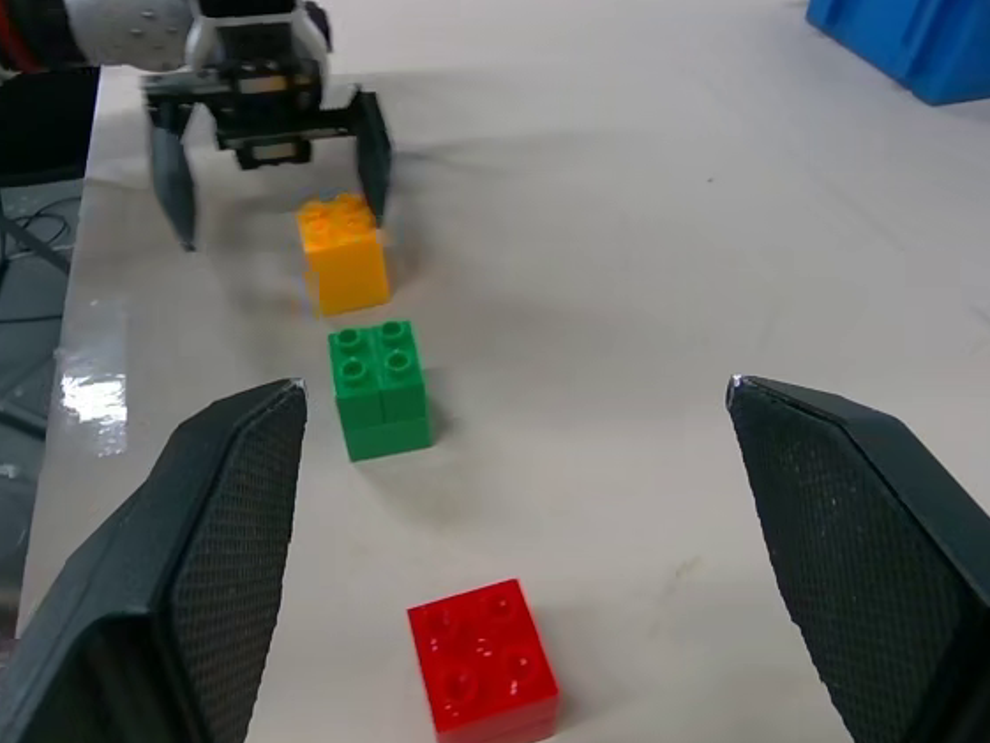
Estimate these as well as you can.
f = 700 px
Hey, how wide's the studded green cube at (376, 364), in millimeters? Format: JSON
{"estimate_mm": 29}

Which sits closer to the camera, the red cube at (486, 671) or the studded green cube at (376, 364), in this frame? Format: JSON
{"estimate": "red cube"}

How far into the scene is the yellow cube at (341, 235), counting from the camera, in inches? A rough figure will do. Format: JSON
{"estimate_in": 11}

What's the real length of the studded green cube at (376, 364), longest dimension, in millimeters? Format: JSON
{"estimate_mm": 45}

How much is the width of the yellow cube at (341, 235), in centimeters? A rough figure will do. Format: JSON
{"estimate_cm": 3}

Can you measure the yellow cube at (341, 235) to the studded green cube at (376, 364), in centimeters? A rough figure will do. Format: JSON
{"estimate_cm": 8}

